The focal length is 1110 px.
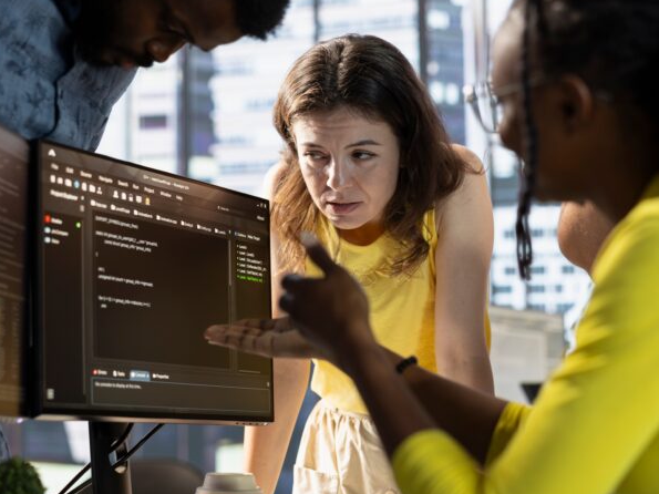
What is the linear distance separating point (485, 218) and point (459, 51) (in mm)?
3715

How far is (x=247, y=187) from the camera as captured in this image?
17.3 ft

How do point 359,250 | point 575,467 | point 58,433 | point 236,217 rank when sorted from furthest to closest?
1. point 58,433
2. point 359,250
3. point 236,217
4. point 575,467

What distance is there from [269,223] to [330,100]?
0.28m

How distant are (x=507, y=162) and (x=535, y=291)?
0.62 metres

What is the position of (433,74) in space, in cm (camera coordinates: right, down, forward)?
(51, -84, 541)

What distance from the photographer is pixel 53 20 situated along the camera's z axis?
135 centimetres

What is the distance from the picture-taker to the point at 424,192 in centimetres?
186

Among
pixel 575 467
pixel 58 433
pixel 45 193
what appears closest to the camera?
pixel 575 467

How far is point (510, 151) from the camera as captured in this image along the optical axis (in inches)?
44.9

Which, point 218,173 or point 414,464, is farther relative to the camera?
point 218,173

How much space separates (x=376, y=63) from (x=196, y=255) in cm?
55

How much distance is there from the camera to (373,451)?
5.82 ft

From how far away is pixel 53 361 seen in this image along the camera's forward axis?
49.9 inches

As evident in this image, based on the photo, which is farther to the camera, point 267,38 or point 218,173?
point 218,173

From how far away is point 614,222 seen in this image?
3.75 ft

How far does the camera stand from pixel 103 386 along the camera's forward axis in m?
1.33

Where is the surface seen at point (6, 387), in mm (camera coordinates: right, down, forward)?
(-343, 149, 1191)

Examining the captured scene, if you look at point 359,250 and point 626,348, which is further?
point 359,250

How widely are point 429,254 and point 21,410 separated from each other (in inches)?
32.2

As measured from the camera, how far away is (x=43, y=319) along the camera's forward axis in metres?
1.26

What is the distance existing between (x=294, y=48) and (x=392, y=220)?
142 inches

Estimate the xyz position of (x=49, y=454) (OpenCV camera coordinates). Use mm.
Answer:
(-1295, 960, 5178)
